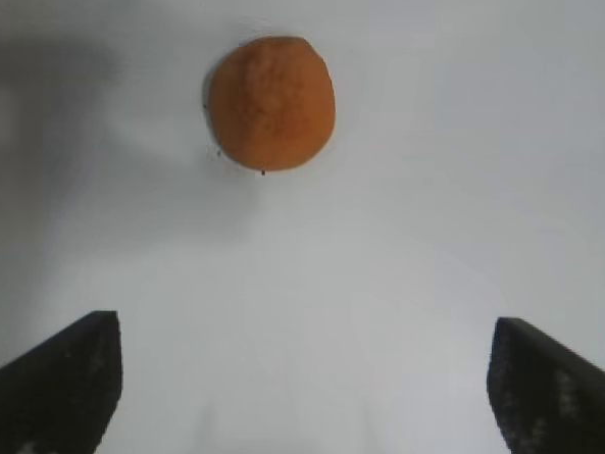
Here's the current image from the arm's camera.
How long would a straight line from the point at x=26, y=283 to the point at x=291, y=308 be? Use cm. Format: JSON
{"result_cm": 17.9}
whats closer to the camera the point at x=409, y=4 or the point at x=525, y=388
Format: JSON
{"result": "point at x=525, y=388"}
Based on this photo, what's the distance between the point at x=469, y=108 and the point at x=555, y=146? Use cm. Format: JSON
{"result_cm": 6.3}
